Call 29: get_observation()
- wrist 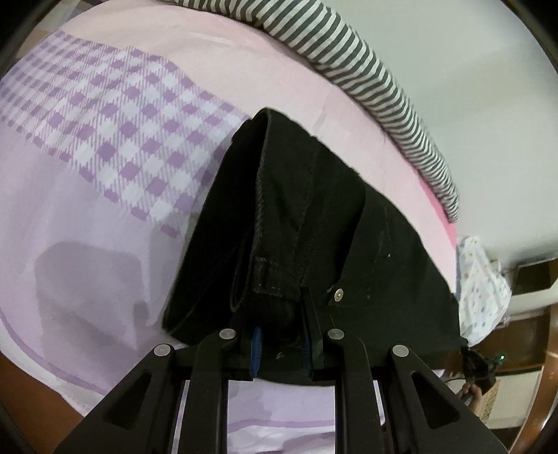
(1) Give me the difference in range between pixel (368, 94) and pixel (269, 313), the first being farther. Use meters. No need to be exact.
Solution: 0.21
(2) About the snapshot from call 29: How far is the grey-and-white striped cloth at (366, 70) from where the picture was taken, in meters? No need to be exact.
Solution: 0.25
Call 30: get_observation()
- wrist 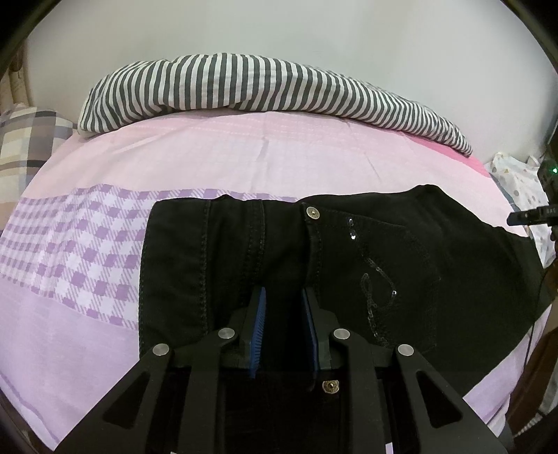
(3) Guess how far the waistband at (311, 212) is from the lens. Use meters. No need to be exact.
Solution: 0.14
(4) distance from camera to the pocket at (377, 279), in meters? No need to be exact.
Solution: 0.14
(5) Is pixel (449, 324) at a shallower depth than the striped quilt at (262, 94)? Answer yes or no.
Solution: yes
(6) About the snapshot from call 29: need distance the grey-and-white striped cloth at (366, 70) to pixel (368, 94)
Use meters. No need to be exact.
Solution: 0.05
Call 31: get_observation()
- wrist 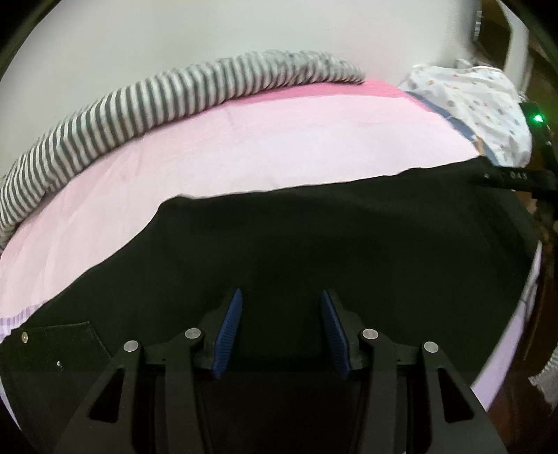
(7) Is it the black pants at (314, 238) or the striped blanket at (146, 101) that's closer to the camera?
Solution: black pants
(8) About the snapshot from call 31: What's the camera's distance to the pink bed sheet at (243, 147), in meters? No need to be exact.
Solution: 0.23
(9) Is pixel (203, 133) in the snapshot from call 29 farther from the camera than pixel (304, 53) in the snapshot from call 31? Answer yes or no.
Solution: no
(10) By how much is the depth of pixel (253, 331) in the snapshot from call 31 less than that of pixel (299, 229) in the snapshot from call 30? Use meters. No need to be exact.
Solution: 0.03
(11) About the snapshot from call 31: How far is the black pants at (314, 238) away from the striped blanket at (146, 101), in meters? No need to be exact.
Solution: 0.31
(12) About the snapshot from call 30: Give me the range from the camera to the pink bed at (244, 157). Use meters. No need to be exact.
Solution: 0.24
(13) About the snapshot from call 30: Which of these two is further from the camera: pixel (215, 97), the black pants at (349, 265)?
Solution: pixel (215, 97)
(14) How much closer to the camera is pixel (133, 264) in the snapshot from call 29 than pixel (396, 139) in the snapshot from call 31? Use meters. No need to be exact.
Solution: 0.15
